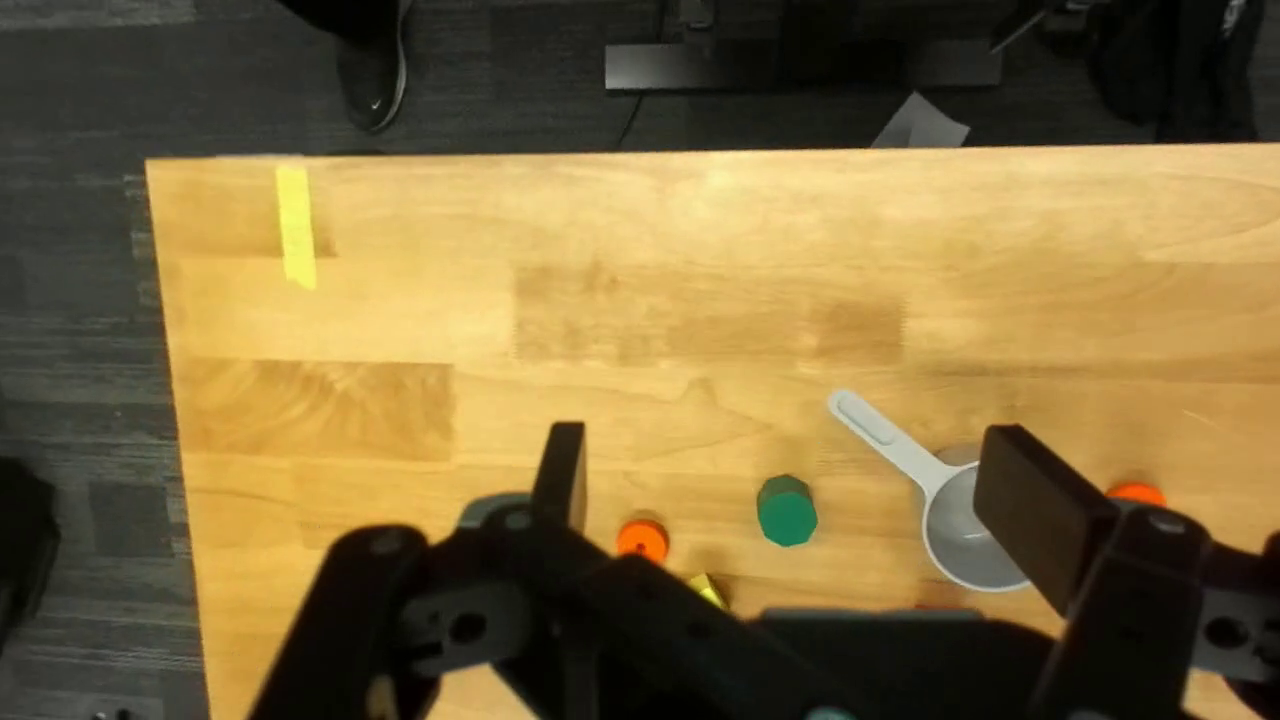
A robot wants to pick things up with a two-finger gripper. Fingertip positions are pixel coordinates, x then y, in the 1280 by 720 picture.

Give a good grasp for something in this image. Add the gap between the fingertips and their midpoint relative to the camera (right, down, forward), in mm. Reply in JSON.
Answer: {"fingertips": [[871, 461], [908, 408]], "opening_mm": 42, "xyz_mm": [160, 45, 474]}

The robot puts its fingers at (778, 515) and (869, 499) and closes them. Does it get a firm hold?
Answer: No

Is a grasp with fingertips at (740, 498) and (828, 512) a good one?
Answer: Yes

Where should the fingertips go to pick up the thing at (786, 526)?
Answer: [[743, 508], [827, 497]]

